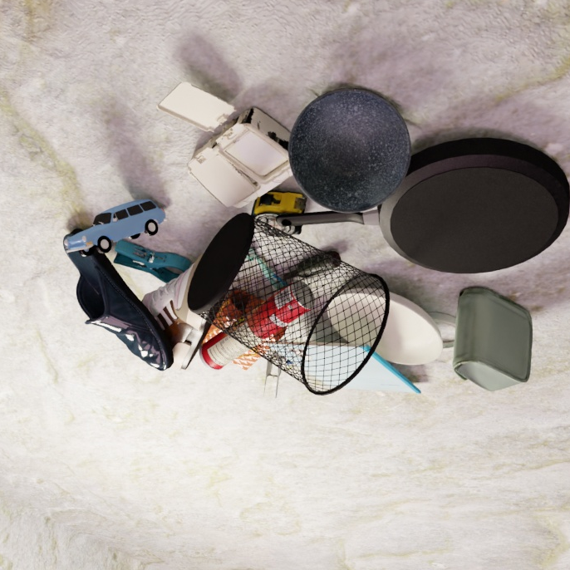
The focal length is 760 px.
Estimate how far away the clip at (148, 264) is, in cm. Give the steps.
Edge pixels: (114, 246), (182, 272)
True size parallel to the image plane ≈ 11.4 cm
Apparent size = sqrt((182 - 114)^2 + (272 - 246)^2) = 73 px
Distance = focal length * true size / apparent size = 760 * 11.4 / 73 = 118.7 cm
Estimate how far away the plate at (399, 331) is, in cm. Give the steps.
Edge pixels: (332, 302), (442, 352)
True size parallel to the image plane ≈ 18.4 cm
Apparent size = sqrt((442 - 332)^2 + (352 - 302)^2) = 121 px
Distance = focal length * true size / apparent size = 760 * 18.4 / 121 = 115.6 cm
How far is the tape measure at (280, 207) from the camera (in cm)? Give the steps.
Edge pixels: (251, 210), (305, 209)
True size parallel to the image plane ≈ 7.1 cm
Apparent size = sqrt((305 - 251)^2 + (210 - 209)^2) = 54 px
Distance = focal length * true size / apparent size = 760 * 7.1 / 54 = 99.9 cm
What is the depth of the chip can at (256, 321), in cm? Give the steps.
Edge pixels: (207, 365), (311, 290)
True size parallel to the image plane ≈ 20.0 cm
Apparent size = sqrt((311 - 207)^2 + (365 - 290)^2) = 128 px
Distance = focal length * true size / apparent size = 760 * 20.0 / 128 = 118.8 cm
